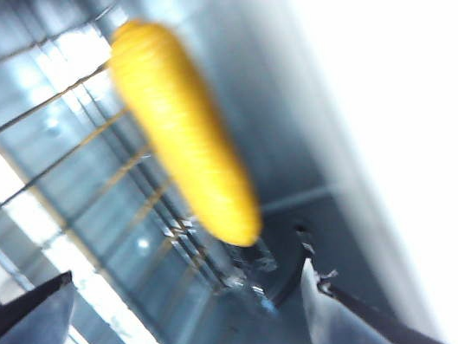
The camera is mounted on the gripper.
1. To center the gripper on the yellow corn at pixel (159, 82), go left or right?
left
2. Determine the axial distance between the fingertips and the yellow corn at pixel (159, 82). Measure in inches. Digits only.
3.4
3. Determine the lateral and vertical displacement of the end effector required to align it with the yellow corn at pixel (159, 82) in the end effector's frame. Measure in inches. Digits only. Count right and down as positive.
-0.6, -2.4
